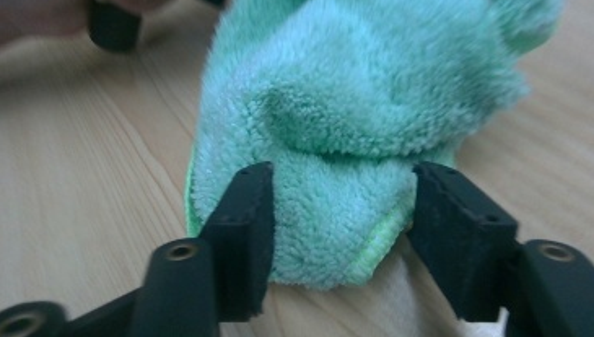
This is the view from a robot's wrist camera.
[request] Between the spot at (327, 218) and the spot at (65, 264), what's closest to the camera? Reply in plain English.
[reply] Should be the spot at (327, 218).
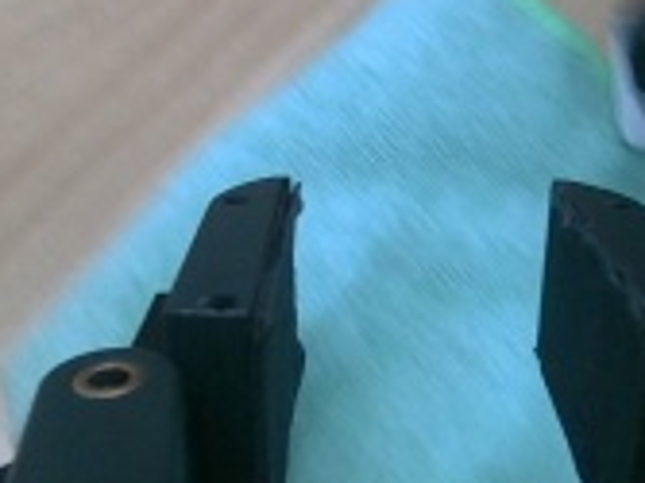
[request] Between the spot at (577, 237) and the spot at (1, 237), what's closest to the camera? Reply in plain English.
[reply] Should be the spot at (577, 237).
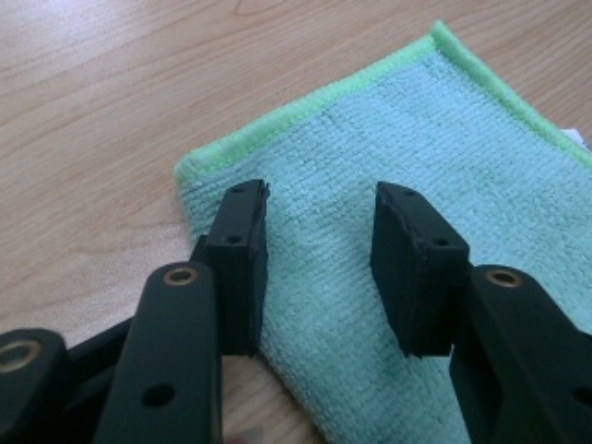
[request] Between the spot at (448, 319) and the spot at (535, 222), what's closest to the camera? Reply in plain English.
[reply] Should be the spot at (448, 319).
